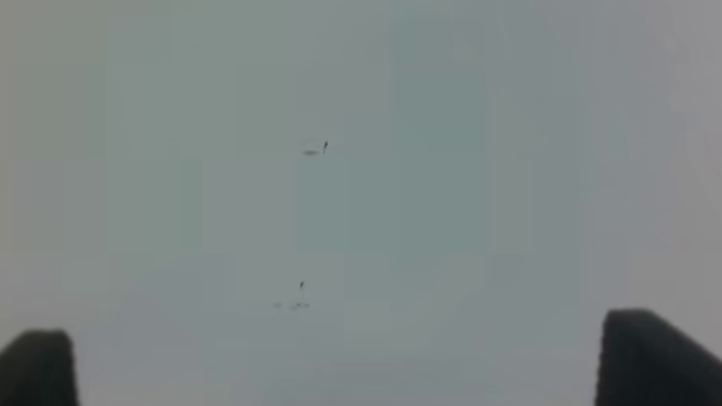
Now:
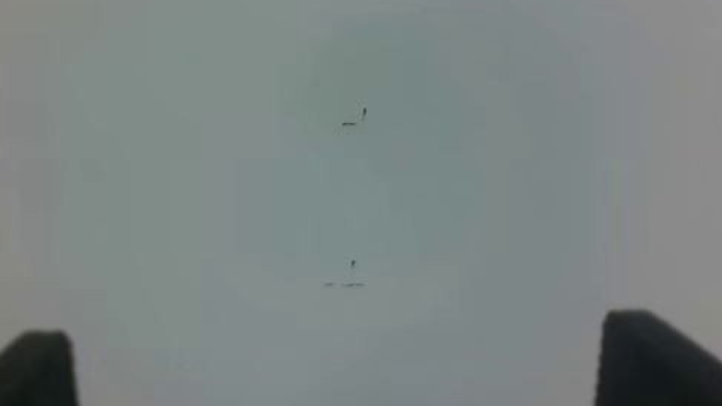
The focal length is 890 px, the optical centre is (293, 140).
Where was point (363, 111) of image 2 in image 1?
[327, 143]
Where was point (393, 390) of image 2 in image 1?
[334, 401]
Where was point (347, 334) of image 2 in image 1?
[298, 347]
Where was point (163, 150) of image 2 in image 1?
[143, 162]
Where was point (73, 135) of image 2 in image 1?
[60, 141]
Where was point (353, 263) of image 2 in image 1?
[308, 282]
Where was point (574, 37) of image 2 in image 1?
[527, 84]
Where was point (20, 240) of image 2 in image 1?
[5, 238]
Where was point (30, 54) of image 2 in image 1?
[24, 58]
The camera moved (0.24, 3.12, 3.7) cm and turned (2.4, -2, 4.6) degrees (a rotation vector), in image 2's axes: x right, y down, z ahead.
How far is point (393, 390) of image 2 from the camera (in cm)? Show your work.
In image 1: (334, 401)
Lens distortion: small
Corrected for the turn = (334, 401) rotated by (-2.4, 2, -4.6) degrees = (389, 437)
Parallax in y = 437 - 390 = 47 px
Pixels from centre = 437 - 140 = 297 px
Depth = (focal length * move down - pixels from centre * move ahead) / parallax = (890 * 3.12 - 297 * 3.7) / 47 = (2776.8 - 1098.9) / 47 = 1677.9 / 47 = 35.7 cm
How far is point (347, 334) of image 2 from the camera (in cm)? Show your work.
In image 1: (298, 347)
Lens distortion: small
Corrected for the turn = (298, 347) rotated by (-2.4, 2, -4.6) degrees = (348, 385)
Parallax in y = 385 - 334 = 51 px
Pixels from centre = 385 - 140 = 245 px
Depth = (focal length * move down - pixels from centre * move ahead) / parallax = (890 * 3.12 - 245 * 3.7) / 51 = (2776.8 - 906.5) / 51 = 1870.3 / 51 = 36.7 cm
